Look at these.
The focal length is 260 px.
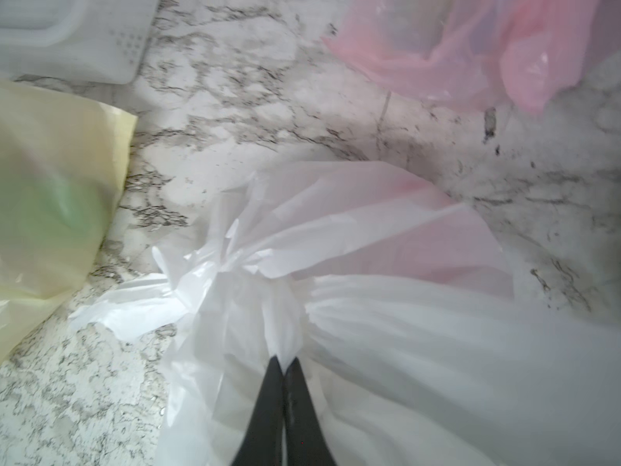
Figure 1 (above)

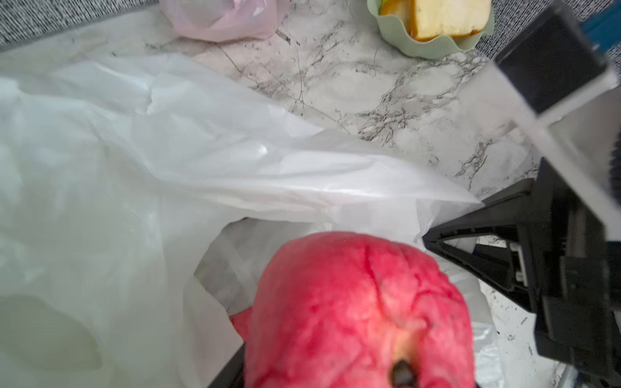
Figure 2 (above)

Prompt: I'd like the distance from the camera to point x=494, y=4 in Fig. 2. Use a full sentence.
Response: Point x=494, y=4 in Fig. 2 sits 450 millimeters from the camera.

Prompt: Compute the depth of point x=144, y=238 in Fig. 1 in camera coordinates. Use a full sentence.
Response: Point x=144, y=238 in Fig. 1 appears at a camera distance of 275 millimeters.

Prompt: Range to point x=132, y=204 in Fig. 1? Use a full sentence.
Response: The range from the camera to point x=132, y=204 in Fig. 1 is 283 millimeters.

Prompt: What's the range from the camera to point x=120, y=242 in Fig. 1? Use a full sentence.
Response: The estimated depth of point x=120, y=242 in Fig. 1 from the camera is 276 millimeters.

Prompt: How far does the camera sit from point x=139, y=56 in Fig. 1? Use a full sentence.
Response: Looking through the camera, point x=139, y=56 in Fig. 1 is about 290 millimeters away.

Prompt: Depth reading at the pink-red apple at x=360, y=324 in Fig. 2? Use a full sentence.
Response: The pink-red apple at x=360, y=324 in Fig. 2 lies at roughly 61 millimeters from the camera.

